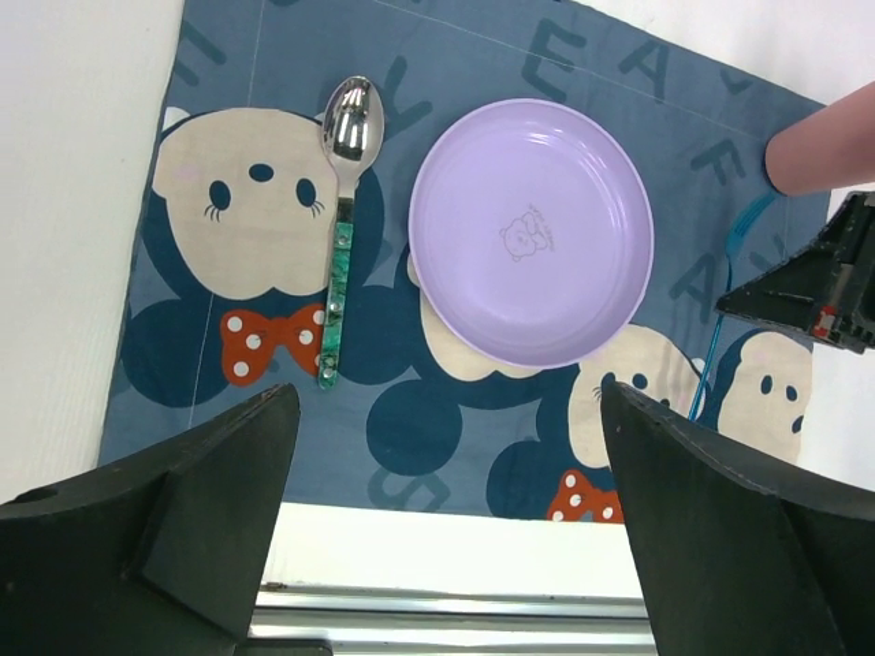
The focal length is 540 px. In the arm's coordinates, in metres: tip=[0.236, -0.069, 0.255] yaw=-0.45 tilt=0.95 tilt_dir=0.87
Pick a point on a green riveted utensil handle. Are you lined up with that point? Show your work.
Green riveted utensil handle: at (330, 358)
Spot straight below the gripper: (341, 369)
Error right in the image ≈ -0.009 m
Error up in the image ≈ 0.008 m
Image right, in the arm's axes = (cos(yaw), sin(yaw)) = (cos(-0.45), sin(-0.45)) = (0.900, -0.435)
Image up, in the arm's axes = (-sin(yaw), cos(yaw)) = (0.435, 0.900)
Move = error right · image right + error up · image up = -0.009 · (0.900, -0.435) + 0.008 · (0.435, 0.900) = (-0.005, 0.011) m
Goal = tip + move = (0.236, -0.069) + (-0.005, 0.011) = (0.231, -0.058) m
Distance to move = √((-0.005)² + 0.011²) = 0.012 m
Lined up (within 0.02 m)? 0.012 < 0.02, so yes
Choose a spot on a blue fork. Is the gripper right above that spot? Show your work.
Blue fork: at (745, 219)
Spot straight below the gripper: (341, 369)
Error right in the image ≈ 0.362 m
Error up in the image ≈ 0.131 m
Image right, in the arm's axes = (cos(yaw), sin(yaw)) = (cos(-0.45), sin(-0.45)) = (0.900, -0.435)
Image up, in the arm's axes = (-sin(yaw), cos(yaw)) = (0.435, 0.900)
Move = error right · image right + error up · image up = 0.362 · (0.900, -0.435) + 0.131 · (0.435, 0.900) = (0.383, -0.040) m
Goal = tip + move = (0.236, -0.069) + (0.383, -0.040) = (0.619, -0.109) m
Distance to move = √(0.383² + (-0.040)²) = 0.385 m
Lined up (within 0.02 m)? 0.385 ≥ 0.02, so no
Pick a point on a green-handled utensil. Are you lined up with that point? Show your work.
Green-handled utensil: at (353, 123)
Spot straight below the gripper: (341, 369)
Error right in the image ≈ 0.003 m
Error up in the image ≈ 0.166 m
Image right, in the arm's axes = (cos(yaw), sin(yaw)) = (cos(-0.45), sin(-0.45)) = (0.900, -0.435)
Image up, in the arm's axes = (-sin(yaw), cos(yaw)) = (0.435, 0.900)
Move = error right · image right + error up · image up = 0.003 · (0.900, -0.435) + 0.166 · (0.435, 0.900) = (0.075, 0.148) m
Goal = tip + move = (0.236, -0.069) + (0.075, 0.148) = (0.311, 0.079) m
Distance to move = √(0.075² + 0.148²) = 0.166 m
Lined up (within 0.02 m)? 0.166 ≥ 0.02, so no
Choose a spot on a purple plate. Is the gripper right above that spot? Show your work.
Purple plate: at (533, 222)
Spot straight below the gripper: (341, 369)
Error right in the image ≈ 0.146 m
Error up in the image ≈ 0.113 m
Image right, in the arm's axes = (cos(yaw), sin(yaw)) = (cos(-0.45), sin(-0.45)) = (0.900, -0.435)
Image up, in the arm's axes = (-sin(yaw), cos(yaw)) = (0.435, 0.900)
Move = error right · image right + error up · image up = 0.146 · (0.900, -0.435) + 0.113 · (0.435, 0.900) = (0.181, 0.038) m
Goal = tip + move = (0.236, -0.069) + (0.181, 0.038) = (0.417, -0.031) m
Distance to move = √(0.181² + 0.038²) = 0.185 m
Lined up (within 0.02 m)? 0.185 ≥ 0.02, so no
